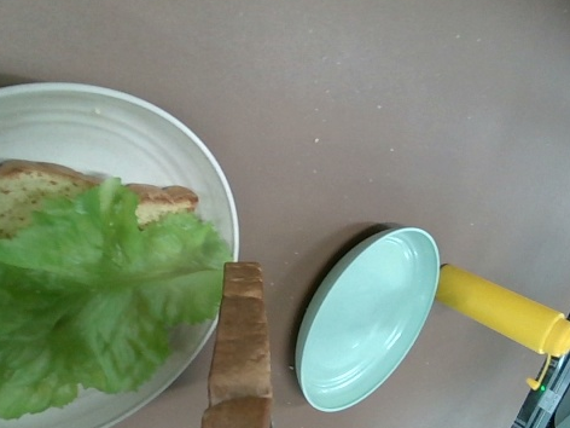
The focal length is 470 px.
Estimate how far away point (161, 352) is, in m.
0.26
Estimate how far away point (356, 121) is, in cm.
37.6
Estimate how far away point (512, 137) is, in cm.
58.1
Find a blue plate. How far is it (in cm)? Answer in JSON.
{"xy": [367, 312], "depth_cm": 49.8}
